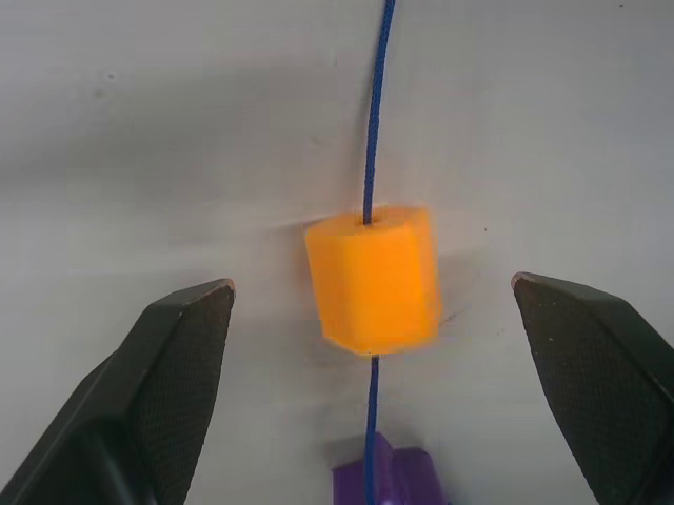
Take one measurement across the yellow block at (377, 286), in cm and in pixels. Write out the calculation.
Physical size ≈ 3.1 cm
Edges: (367, 226), (389, 351)
Size in the image = √((389 - 367)² + (351 - 226)²) = 127 px
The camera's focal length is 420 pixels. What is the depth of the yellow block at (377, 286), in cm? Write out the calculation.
Depth = focal length · physical size / size in the image = 420 · 3.1 / 127 = 10.3 cm
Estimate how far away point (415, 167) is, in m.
0.117
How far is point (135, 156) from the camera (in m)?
0.108
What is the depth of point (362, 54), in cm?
10.7
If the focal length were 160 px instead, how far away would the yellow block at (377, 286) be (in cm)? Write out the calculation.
Depth = focal length · physical size / size in the image = 160 · 3.1 / 127 = 3.9 cm
